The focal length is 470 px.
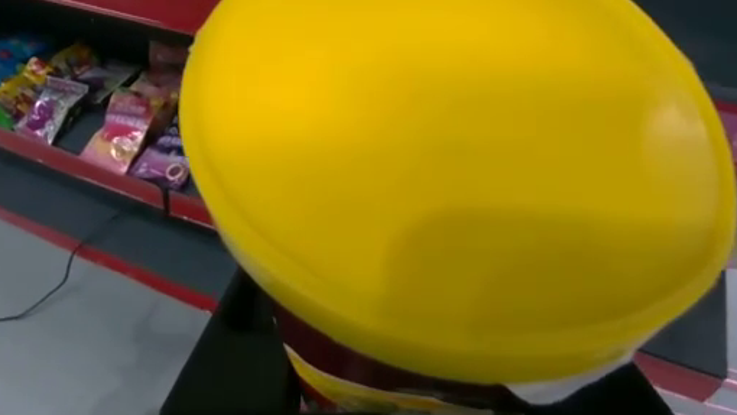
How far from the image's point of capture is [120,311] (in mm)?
1215

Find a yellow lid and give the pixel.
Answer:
(468, 151)

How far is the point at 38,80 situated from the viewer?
971 mm

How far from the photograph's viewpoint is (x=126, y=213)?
1.259 meters

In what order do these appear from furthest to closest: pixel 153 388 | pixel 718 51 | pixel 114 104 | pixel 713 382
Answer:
pixel 153 388 → pixel 114 104 → pixel 713 382 → pixel 718 51

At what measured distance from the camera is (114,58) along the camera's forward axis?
3.361 feet

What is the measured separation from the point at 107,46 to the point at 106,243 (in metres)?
0.497

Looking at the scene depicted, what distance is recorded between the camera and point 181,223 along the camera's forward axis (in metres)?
1.234

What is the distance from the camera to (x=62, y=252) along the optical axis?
1.303m

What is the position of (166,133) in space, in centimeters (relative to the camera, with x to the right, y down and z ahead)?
(-37.8, -13.7, 87.7)

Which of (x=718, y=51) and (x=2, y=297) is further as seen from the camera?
(x=2, y=297)

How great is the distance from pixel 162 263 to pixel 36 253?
0.437 m

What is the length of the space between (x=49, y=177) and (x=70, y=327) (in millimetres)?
443

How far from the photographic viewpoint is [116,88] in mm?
950

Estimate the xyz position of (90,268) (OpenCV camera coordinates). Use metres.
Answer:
(-0.767, 0.169, 1.278)

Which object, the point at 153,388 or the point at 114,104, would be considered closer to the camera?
the point at 114,104

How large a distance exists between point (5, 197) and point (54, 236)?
0.701ft

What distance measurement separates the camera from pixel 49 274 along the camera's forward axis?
1.273 m
